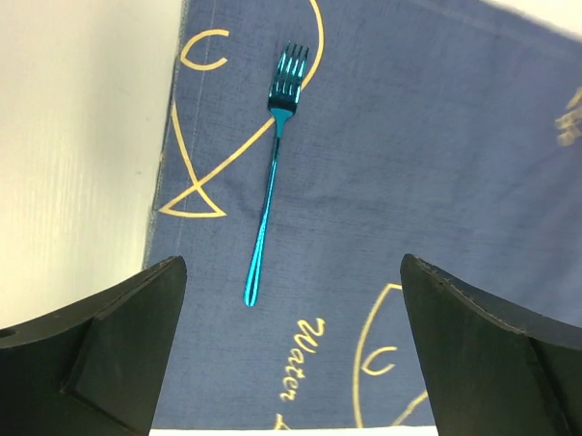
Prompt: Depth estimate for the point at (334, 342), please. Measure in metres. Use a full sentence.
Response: Looking through the camera, the point at (334, 342) is about 0.354 m away.

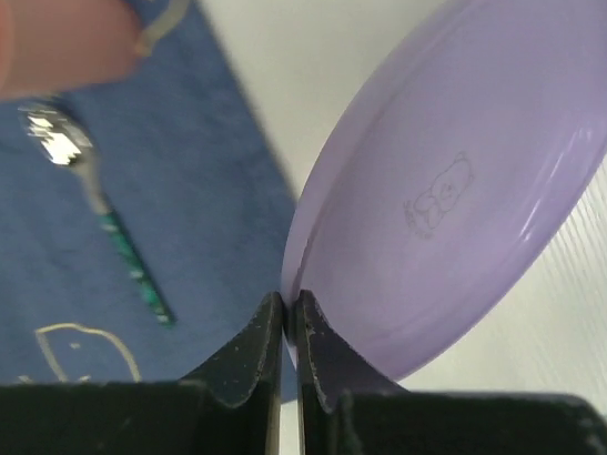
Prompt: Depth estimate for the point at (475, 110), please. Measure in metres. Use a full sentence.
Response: Looking through the camera, the point at (475, 110) is about 0.155 m away.

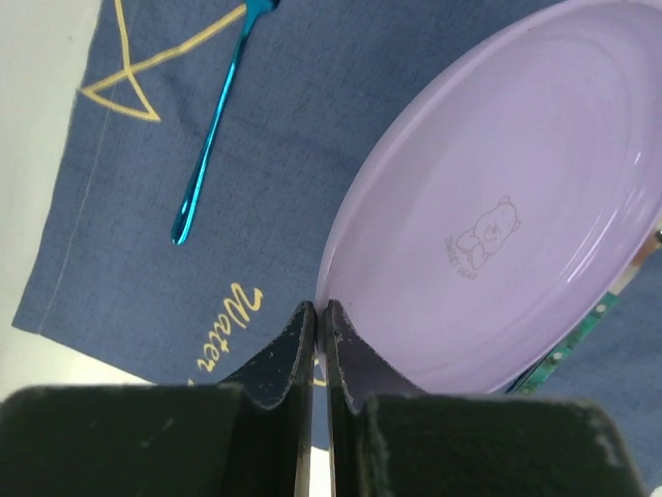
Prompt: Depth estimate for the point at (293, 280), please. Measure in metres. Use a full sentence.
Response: Looking through the camera, the point at (293, 280) is about 0.291 m away.

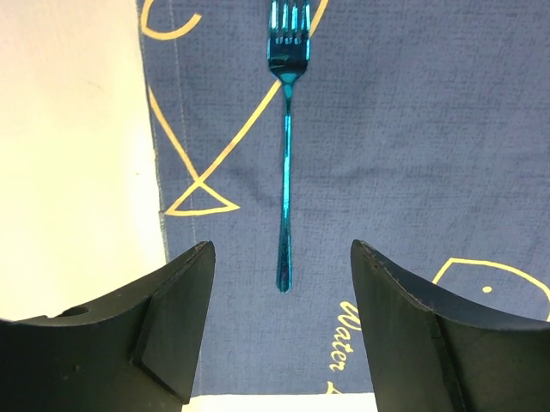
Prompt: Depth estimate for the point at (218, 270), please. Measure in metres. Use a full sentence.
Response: Looking through the camera, the point at (218, 270) is about 0.257 m away.

